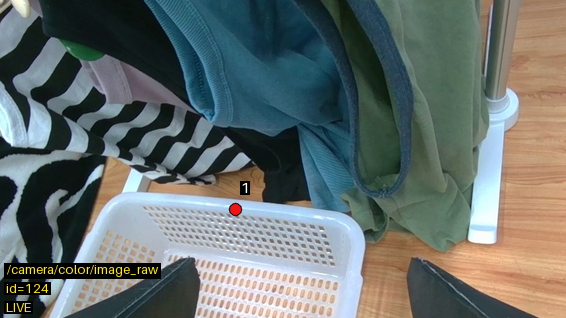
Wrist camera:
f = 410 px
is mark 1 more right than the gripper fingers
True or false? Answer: false
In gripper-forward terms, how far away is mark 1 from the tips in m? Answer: around 0.224 m
